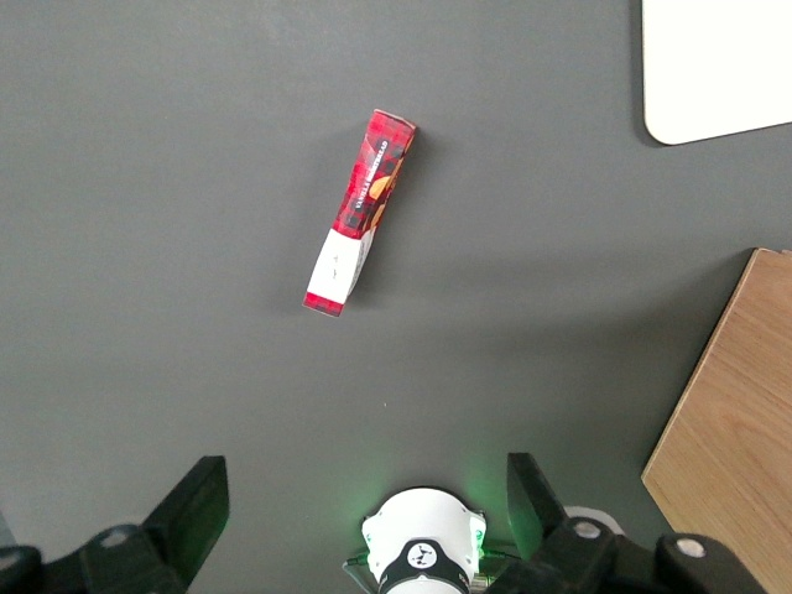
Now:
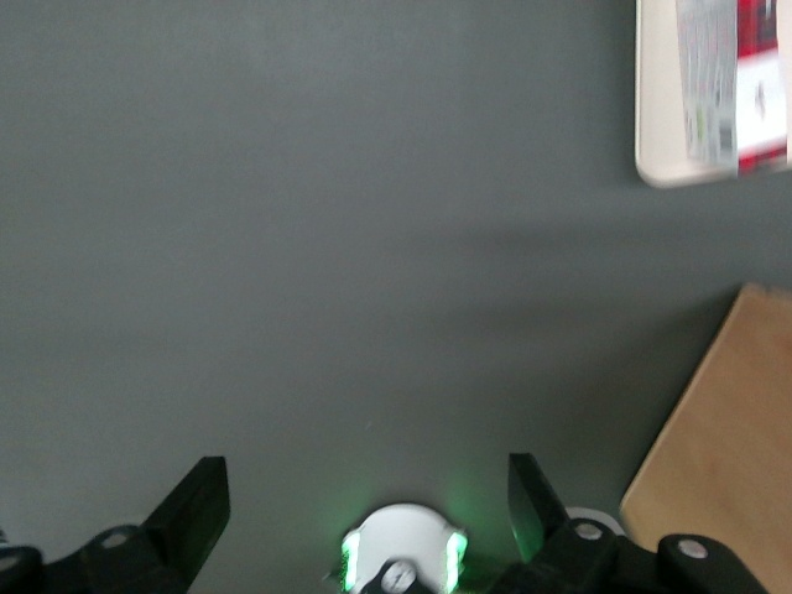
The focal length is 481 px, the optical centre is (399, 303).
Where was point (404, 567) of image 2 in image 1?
[424, 548]
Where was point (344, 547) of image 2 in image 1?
[363, 532]
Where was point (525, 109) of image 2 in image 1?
[535, 75]
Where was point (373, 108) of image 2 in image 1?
[386, 77]
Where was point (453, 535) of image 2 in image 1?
[472, 518]
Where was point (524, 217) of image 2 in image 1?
[536, 183]
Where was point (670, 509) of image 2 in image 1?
[693, 474]
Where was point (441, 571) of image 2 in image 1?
[462, 552]
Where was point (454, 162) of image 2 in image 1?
[467, 130]
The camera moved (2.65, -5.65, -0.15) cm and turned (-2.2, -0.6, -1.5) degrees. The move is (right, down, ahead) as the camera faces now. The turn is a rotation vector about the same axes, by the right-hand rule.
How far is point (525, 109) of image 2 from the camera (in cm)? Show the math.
Match in image 1: (535, 75)
Lens distortion: small
With the camera's turn undone = (535, 75) rotated by (2.2, 0.6, 1.5) degrees = (549, 55)
Shift in y = 55 − 109 = -54 px
Pixels from centre = 55 − 303 = -248 px
Depth = (focal length × move down − pixels from centre × move ahead) / shift = (481 × (-5.65) − (-248) × (-0.15)) / (-54) = (-2717.65 − 37.2) / (-54) = -2754.85 / (-54) = 51.0 cm
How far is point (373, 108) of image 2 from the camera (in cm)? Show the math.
Match in image 1: (386, 77)
Lens distortion: small
With the camera's turn undone = (386, 77) rotated by (2.2, 0.6, 1.5) degrees = (397, 54)
Shift in y = 54 − 108 = -54 px
Pixels from centre = 54 − 303 = -249 px
Depth = (focal length × move down − pixels from centre × move ahead) / shift = (481 × (-5.65) − (-249) × (-0.15)) / (-54) = (-2717.65 − 37.35) / (-54) = -2755 / (-54) = 51.0 cm
